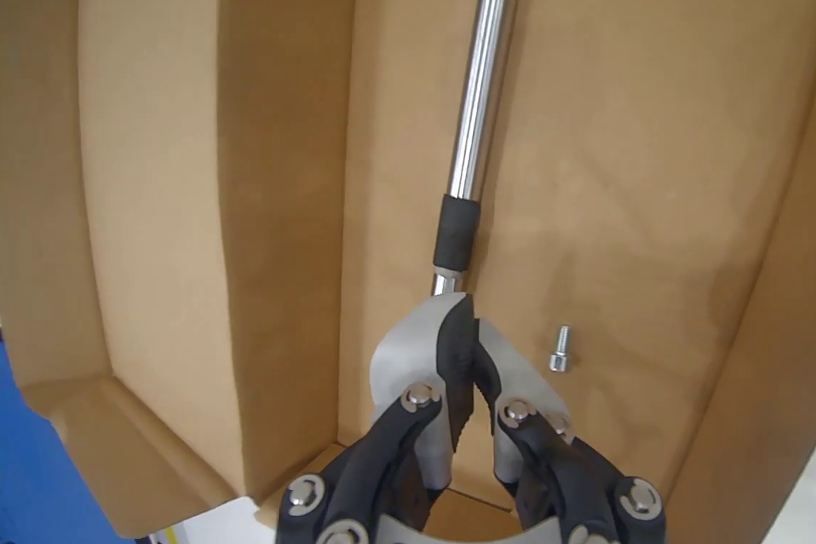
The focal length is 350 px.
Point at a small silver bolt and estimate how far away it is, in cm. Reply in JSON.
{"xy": [561, 356], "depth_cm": 16.3}
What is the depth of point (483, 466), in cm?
19.4
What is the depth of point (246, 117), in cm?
13.9
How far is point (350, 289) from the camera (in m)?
0.20
